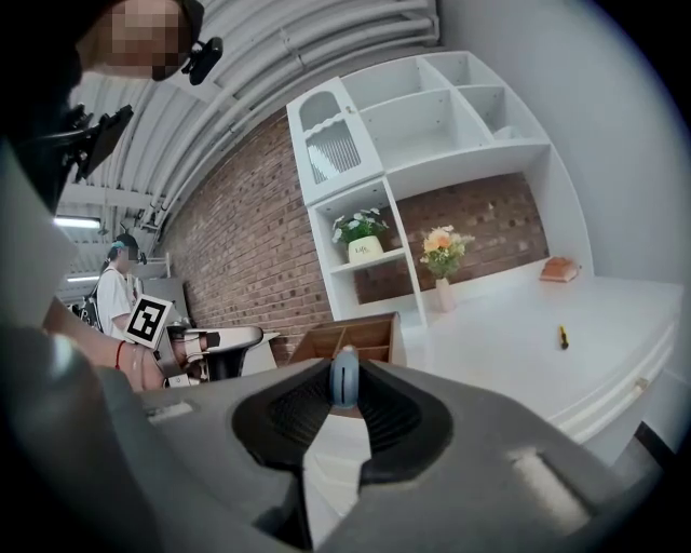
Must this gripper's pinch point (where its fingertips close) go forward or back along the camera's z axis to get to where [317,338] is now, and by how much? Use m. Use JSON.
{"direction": "forward", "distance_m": 0.234}

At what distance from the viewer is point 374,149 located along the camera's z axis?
457 mm

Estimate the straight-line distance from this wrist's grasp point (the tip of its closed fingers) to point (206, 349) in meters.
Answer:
0.185

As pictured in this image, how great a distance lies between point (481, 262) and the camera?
0.640 m

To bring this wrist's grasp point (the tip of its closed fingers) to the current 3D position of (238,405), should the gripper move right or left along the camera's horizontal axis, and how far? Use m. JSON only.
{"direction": "left", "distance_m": 0.033}

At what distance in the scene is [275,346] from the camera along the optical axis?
3.508 feet

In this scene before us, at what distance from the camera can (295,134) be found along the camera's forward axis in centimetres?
56.2

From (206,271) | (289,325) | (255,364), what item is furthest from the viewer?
(206,271)

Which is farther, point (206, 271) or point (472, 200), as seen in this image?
point (206, 271)

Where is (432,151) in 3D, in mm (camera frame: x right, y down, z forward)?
(401, -594, 606)

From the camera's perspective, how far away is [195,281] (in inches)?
56.69

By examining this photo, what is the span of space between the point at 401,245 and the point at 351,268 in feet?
1.066

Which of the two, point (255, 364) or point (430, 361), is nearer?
point (430, 361)

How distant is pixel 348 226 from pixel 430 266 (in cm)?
31.2

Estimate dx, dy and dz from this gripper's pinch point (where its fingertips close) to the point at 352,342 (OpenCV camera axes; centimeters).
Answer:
(1.7, 7.7, 20.1)

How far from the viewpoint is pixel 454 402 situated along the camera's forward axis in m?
0.048

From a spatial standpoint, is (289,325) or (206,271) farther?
(206,271)

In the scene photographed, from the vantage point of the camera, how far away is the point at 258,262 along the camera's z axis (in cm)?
107.4

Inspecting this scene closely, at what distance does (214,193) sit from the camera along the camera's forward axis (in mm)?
1263

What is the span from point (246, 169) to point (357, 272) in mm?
1294

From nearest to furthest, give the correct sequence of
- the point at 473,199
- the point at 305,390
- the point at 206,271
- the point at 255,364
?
the point at 305,390 → the point at 473,199 → the point at 255,364 → the point at 206,271

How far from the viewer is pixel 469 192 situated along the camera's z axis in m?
0.634

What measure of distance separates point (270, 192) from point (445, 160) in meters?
1.070

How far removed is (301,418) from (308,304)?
3.018 ft

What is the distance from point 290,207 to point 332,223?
486mm

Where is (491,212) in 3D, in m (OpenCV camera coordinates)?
(0.698, -0.315, 0.604)

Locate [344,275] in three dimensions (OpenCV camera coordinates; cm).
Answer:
(-1.1, -0.6, 68.9)
